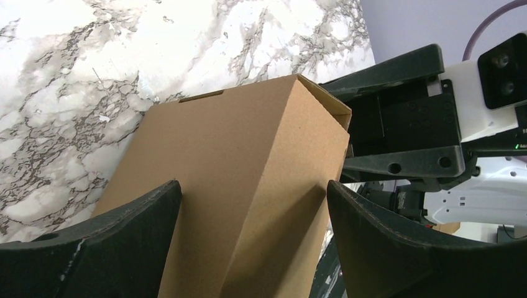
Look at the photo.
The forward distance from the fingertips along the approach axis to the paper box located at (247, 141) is 0.010 meters.
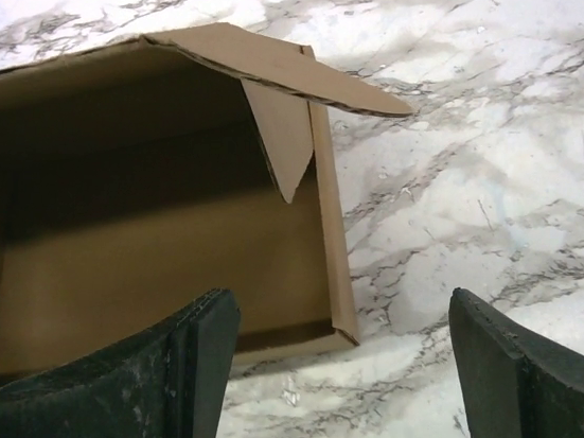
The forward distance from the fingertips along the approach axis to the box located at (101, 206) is 0.157 meters.
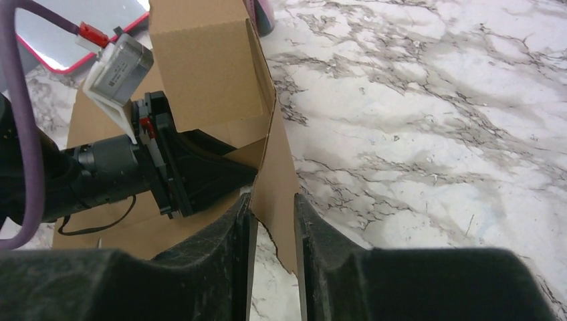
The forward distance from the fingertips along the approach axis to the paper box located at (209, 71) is 0.071 meters.
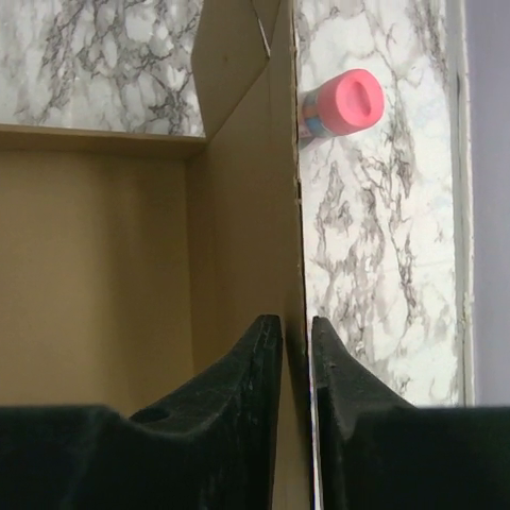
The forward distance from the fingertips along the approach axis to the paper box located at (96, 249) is 0.154 meters.
